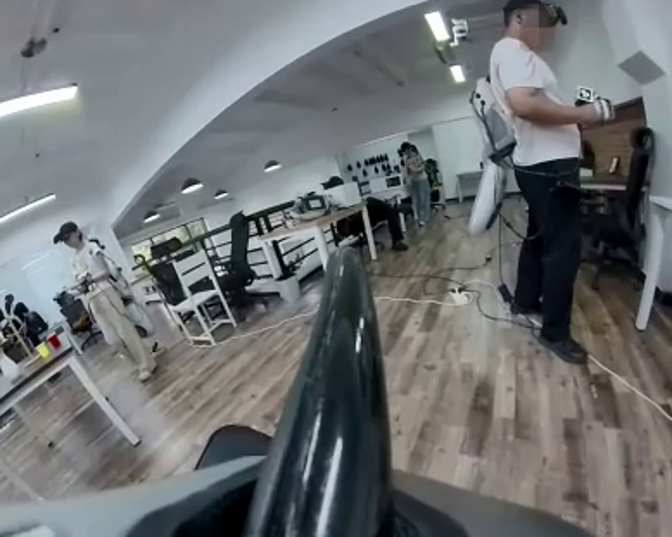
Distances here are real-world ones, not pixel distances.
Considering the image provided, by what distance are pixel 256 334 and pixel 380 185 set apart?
12.894 ft

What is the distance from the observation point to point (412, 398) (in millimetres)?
1152

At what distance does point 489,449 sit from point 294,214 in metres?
2.547

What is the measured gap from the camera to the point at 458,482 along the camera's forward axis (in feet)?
2.264

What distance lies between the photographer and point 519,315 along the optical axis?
5.231 feet

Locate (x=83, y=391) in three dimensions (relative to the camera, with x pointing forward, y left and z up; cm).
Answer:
(202.0, 300.5, -128.8)

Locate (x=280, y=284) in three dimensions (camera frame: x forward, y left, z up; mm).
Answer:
(2874, 614, -163)

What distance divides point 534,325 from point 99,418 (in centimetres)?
346.2

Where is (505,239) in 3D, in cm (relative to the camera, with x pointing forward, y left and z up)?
(322.1, -220.2, 46.2)

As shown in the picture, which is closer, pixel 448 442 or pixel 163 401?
pixel 448 442

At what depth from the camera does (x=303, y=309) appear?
8.447 feet

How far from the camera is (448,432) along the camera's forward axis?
2.999 ft

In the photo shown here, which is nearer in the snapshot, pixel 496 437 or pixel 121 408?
pixel 496 437

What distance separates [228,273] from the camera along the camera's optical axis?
9.724ft

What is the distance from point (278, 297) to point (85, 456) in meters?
2.544

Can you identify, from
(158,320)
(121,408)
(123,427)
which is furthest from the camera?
(158,320)

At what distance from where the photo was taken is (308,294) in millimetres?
2969

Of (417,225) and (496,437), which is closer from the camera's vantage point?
(496,437)

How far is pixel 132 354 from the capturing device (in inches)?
79.08

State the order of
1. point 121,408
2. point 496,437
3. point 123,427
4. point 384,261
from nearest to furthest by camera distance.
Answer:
point 496,437 < point 123,427 < point 121,408 < point 384,261

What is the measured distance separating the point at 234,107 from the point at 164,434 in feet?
10.349

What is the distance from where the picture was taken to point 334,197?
9.871 feet

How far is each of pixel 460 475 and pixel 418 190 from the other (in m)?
4.975
